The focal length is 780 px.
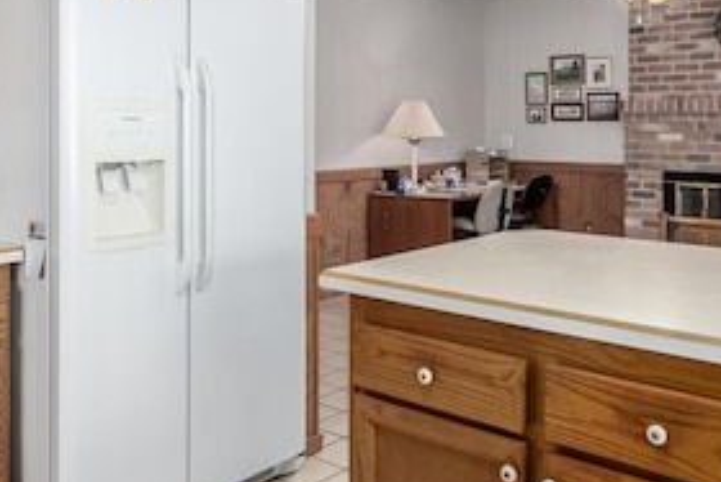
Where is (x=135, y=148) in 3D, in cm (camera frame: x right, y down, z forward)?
(-64, -28, 226)

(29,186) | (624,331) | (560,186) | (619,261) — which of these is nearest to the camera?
(624,331)

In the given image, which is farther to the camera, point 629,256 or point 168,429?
point 168,429

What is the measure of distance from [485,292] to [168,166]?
3.85 feet

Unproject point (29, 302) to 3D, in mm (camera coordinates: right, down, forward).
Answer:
(-912, 154, 2302)

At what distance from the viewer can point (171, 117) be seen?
234 centimetres

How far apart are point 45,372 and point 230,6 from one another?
119cm

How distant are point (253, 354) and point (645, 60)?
4.74 metres

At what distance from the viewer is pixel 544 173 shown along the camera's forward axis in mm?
6992

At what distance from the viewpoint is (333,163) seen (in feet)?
18.8

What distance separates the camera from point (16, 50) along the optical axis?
2.26 metres

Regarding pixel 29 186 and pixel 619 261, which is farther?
pixel 29 186

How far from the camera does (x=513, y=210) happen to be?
6.40m

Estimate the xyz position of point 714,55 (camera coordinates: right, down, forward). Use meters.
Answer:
(2.77, -1.44, 5.73)

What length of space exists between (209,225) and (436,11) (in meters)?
4.66

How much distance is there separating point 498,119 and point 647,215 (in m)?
1.75

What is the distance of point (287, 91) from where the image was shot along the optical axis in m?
2.67

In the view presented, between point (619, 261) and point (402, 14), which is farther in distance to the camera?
point (402, 14)

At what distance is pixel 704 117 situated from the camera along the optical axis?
5864 mm

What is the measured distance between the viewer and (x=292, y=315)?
2812 millimetres

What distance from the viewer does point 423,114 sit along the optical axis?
19.4ft

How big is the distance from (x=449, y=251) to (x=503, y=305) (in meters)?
0.58

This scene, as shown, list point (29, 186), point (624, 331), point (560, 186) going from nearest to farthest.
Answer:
point (624, 331) < point (29, 186) < point (560, 186)
